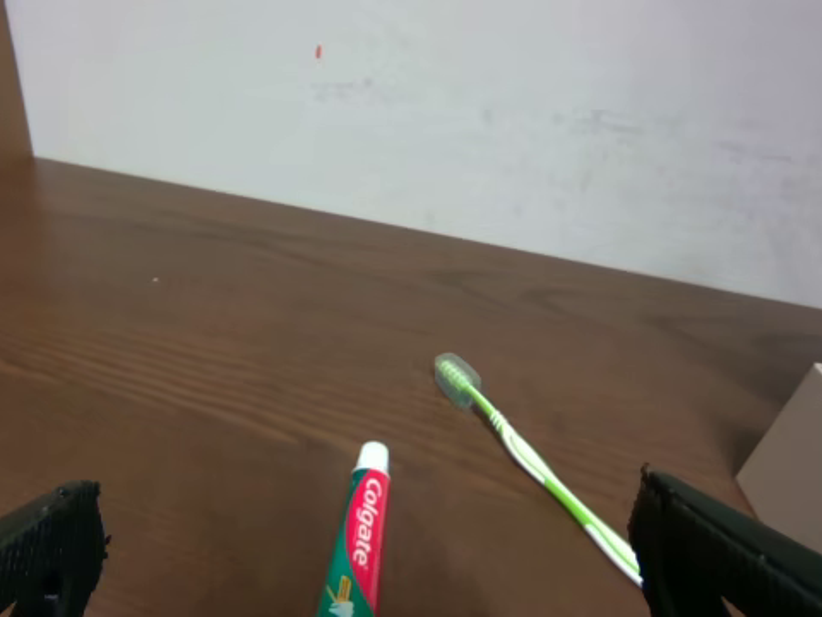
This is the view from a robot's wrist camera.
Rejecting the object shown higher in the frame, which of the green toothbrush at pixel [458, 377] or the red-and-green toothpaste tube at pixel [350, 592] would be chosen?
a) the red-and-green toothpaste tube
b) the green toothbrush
a
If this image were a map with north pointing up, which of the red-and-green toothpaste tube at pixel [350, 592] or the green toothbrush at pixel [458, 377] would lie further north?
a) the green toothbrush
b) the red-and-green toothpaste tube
a
